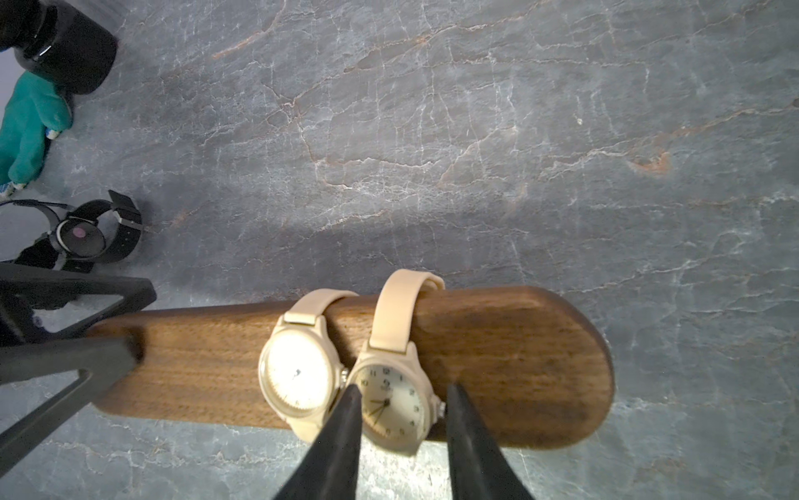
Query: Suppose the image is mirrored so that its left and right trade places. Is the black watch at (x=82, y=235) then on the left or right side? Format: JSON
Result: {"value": "right"}
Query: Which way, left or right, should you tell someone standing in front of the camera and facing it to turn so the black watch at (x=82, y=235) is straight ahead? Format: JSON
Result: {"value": "right"}
